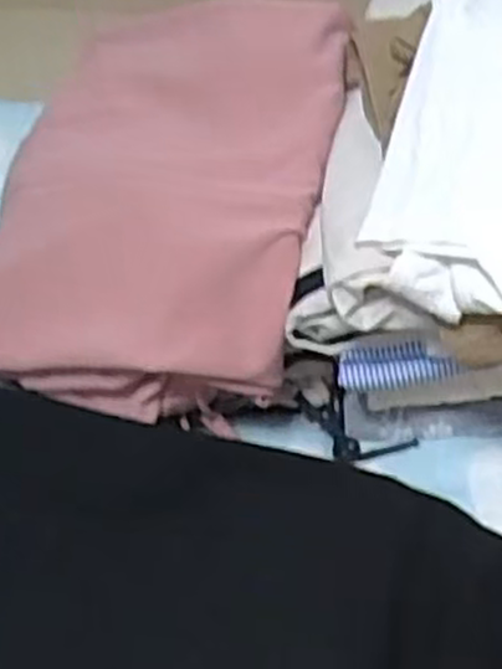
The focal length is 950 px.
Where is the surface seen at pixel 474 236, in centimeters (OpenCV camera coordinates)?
(12.2, -5.4, 51.5)

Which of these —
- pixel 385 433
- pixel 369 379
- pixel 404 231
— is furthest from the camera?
pixel 385 433

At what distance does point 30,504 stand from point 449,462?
0.973 feet

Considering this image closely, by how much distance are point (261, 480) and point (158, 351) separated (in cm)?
12.1

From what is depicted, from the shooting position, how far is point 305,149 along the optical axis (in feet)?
2.155

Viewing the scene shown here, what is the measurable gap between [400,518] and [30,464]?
0.853 ft

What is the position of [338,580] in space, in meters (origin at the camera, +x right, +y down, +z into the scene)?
(0.060, 0.168, 0.642)

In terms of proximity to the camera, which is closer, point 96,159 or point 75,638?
point 75,638

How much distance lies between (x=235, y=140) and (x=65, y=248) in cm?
13.8

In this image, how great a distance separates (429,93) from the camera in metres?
0.558

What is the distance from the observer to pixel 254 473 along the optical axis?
658 millimetres

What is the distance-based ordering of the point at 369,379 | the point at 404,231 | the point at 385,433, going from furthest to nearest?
the point at 385,433 > the point at 369,379 > the point at 404,231

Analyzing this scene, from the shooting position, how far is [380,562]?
2.099 ft

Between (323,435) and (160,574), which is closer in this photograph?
(160,574)

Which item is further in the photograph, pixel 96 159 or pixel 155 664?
pixel 96 159

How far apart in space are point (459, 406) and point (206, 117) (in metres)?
0.274

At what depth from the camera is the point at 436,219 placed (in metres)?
0.527

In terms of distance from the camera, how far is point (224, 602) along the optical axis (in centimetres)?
64.3

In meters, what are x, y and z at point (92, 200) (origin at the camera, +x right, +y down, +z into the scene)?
(-0.108, -0.092, 0.676)

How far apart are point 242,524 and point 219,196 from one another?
0.224m

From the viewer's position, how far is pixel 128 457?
661 millimetres

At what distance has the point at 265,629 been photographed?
2.087ft

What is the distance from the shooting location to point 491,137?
0.534 metres
